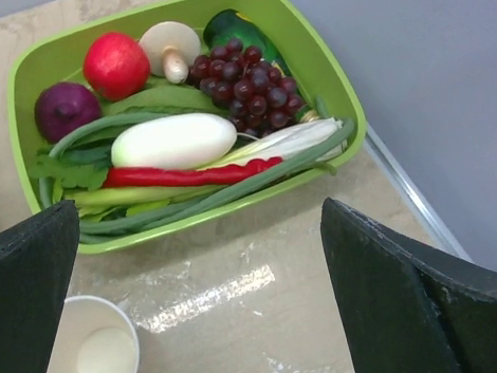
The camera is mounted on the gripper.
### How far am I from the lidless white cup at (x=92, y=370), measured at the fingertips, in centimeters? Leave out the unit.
32.1

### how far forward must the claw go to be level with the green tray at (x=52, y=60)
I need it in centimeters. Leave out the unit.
33.2

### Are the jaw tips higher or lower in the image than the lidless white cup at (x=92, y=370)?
higher

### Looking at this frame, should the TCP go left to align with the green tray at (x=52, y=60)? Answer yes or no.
yes

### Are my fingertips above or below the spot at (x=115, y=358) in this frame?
above

